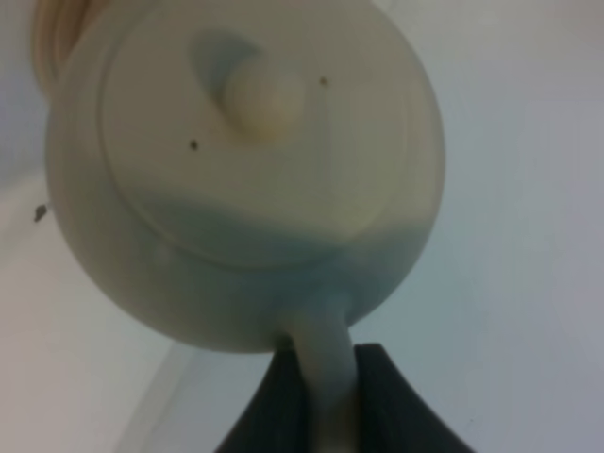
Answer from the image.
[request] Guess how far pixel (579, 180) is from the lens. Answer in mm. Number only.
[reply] 405
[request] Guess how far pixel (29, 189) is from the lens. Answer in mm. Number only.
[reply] 232
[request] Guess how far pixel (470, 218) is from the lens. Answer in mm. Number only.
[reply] 402
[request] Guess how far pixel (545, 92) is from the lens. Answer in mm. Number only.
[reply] 384
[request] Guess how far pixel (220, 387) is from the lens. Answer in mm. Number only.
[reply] 474
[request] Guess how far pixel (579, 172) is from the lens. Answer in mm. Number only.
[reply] 403
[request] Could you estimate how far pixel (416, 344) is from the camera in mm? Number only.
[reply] 426
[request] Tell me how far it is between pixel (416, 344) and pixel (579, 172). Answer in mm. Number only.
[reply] 167
